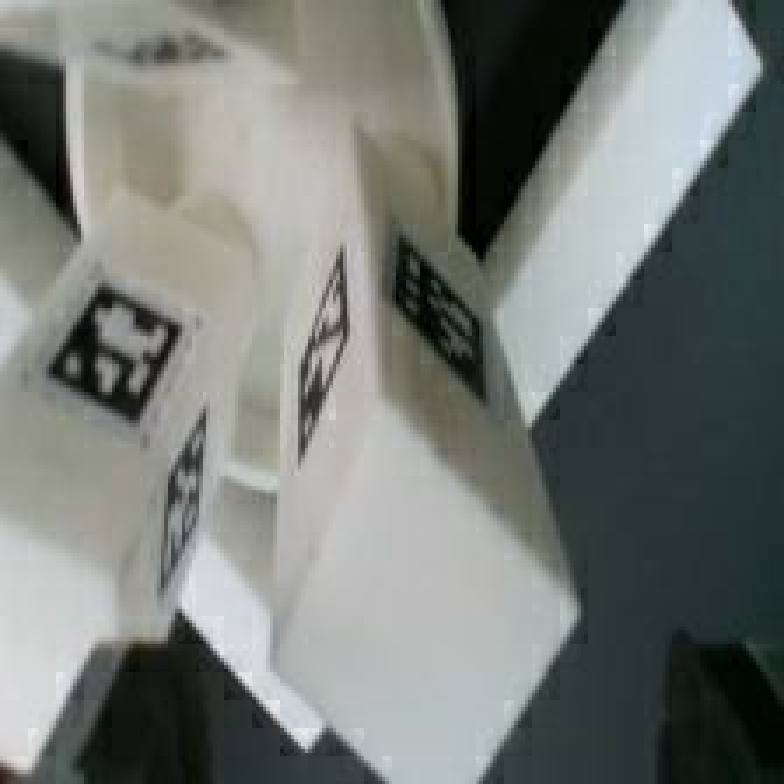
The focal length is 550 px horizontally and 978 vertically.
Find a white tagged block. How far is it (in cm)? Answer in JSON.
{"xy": [421, 586], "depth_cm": 8.2}
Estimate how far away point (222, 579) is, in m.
0.17
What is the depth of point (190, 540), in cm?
13.6
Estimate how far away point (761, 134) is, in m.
0.15
